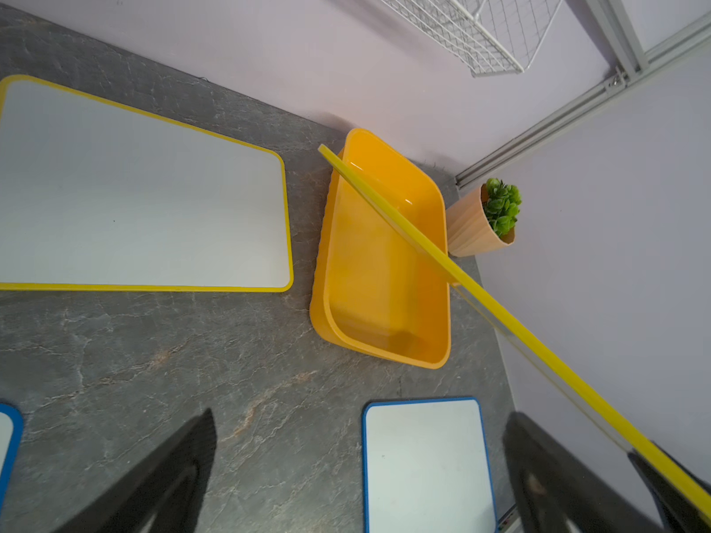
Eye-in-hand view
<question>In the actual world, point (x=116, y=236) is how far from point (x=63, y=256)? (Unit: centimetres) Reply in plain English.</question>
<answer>They're about 4.5 cm apart.</answer>
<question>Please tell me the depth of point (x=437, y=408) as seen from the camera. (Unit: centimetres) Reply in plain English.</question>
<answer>I'd say 52.7 cm.</answer>
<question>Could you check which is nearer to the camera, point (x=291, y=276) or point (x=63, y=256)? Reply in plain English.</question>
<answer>Point (x=63, y=256), by the look of it.</answer>
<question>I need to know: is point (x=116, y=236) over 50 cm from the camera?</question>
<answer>No.</answer>
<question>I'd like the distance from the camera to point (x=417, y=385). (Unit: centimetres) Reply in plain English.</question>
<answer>51.6 cm or so.</answer>
